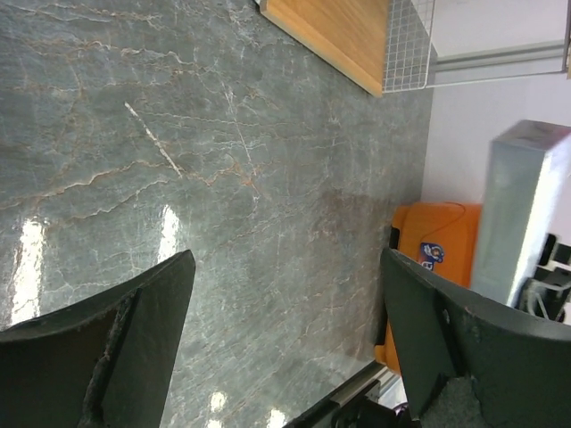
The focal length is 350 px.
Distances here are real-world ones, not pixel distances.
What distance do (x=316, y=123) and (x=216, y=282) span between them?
228mm

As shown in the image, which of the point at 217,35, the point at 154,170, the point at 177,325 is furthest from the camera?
the point at 217,35

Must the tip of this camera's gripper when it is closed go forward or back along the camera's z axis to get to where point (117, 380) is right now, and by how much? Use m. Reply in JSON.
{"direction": "back", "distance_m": 0.066}

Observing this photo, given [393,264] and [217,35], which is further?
[217,35]

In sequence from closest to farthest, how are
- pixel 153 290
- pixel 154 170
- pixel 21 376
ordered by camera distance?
1. pixel 21 376
2. pixel 153 290
3. pixel 154 170

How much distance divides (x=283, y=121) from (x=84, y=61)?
0.202 m

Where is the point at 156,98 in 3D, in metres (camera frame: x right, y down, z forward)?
(-0.097, -0.085, 0.251)

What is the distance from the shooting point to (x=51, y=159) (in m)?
0.201

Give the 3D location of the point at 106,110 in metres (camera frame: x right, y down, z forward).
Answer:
(-0.118, -0.068, 0.223)

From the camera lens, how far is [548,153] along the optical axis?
225mm

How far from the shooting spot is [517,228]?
0.262 meters

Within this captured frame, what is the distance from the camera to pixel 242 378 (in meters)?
0.364

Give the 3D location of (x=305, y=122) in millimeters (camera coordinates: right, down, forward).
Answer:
(17, -109, 410)

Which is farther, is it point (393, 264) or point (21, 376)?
point (393, 264)

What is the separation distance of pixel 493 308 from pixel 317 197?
0.368 metres

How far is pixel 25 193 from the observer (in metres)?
0.192

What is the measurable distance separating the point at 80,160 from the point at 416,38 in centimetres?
51.3

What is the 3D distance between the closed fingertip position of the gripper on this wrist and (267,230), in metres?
0.224

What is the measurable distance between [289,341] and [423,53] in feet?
1.488

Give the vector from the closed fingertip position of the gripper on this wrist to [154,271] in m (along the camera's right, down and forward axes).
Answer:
(-0.044, 0.000, -0.033)

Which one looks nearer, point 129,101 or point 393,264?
point 393,264

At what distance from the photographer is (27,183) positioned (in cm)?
19.2

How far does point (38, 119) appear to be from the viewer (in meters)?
0.194

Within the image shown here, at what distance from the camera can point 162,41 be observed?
250 millimetres

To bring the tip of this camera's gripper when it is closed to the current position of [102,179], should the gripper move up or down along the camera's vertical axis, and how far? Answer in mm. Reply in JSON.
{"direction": "up", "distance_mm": 42}

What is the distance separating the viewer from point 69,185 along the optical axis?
21.0 cm

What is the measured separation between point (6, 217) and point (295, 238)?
28.2 cm
